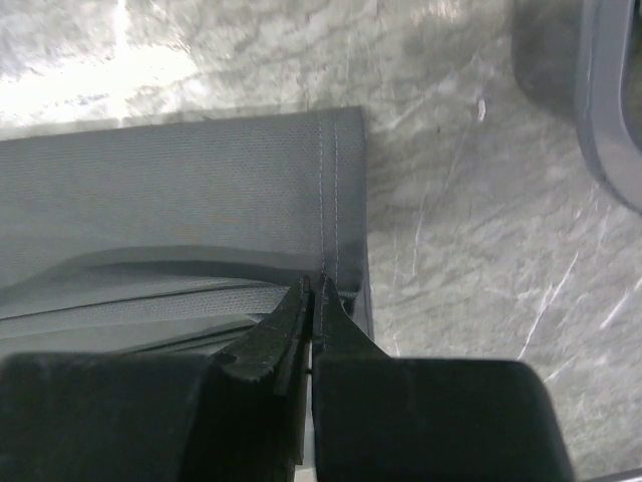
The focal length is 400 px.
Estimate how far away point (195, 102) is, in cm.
16.5
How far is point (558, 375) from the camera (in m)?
0.24
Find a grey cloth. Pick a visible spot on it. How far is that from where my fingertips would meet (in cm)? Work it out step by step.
Where the fingertips would meet: pixel (314, 288), depth ≈ 14.9 cm
Grey cloth: pixel (136, 230), depth ≈ 17.6 cm
Forward = object depth − fingertip depth = 17.6 − 14.9 = 2.7 cm
Right of the fingertips ≈ -8.1 cm
Down from the fingertips ≈ -2.2 cm
Total distance = √(forward² + right² + down²) = √(2.7² + (-8.1)² + (-2.2)²) = 8.8 cm
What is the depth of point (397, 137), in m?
0.18
